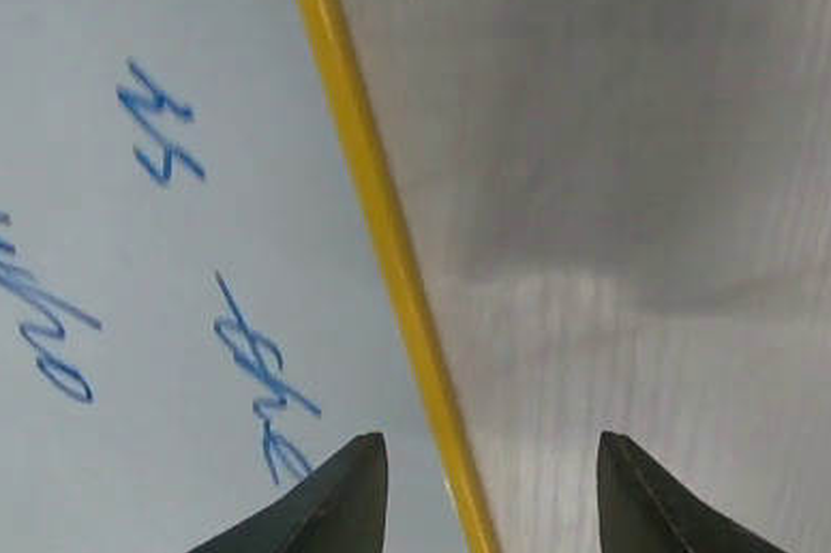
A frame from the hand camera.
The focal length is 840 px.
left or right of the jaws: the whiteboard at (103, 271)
left
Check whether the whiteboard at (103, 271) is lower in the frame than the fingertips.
no
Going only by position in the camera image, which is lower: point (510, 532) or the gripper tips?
point (510, 532)
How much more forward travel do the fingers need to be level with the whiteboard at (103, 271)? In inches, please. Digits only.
2.3
